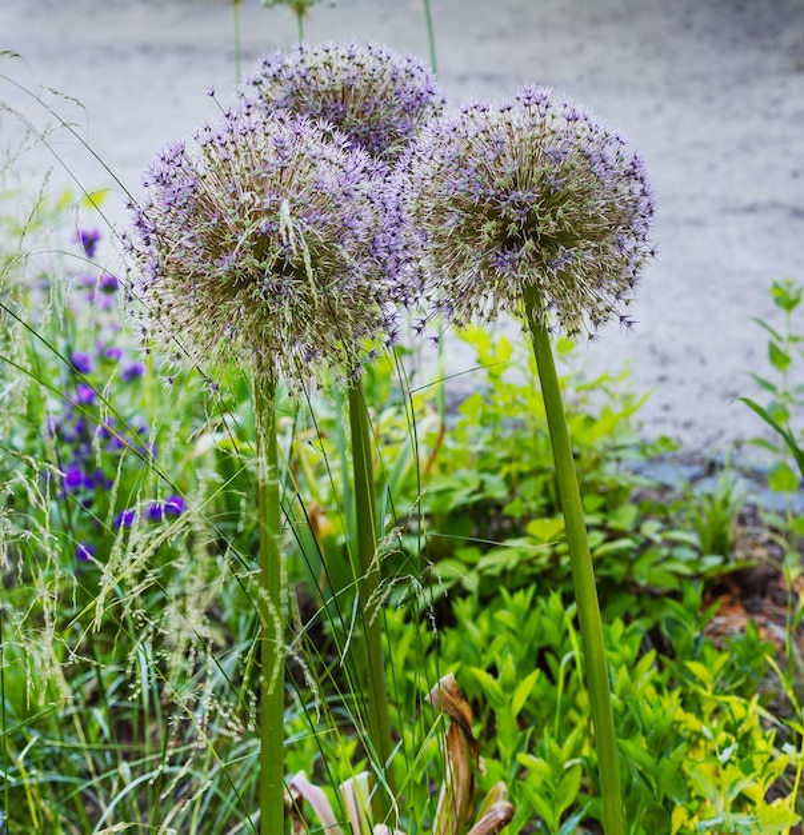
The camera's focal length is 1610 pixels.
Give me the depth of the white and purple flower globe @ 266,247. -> 76.9 cm
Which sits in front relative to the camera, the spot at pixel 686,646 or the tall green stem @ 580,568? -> the tall green stem @ 580,568
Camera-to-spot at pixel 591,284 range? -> 82.5 cm
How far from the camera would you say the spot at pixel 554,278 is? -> 81.3 cm
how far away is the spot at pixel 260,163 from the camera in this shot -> 76.6 cm
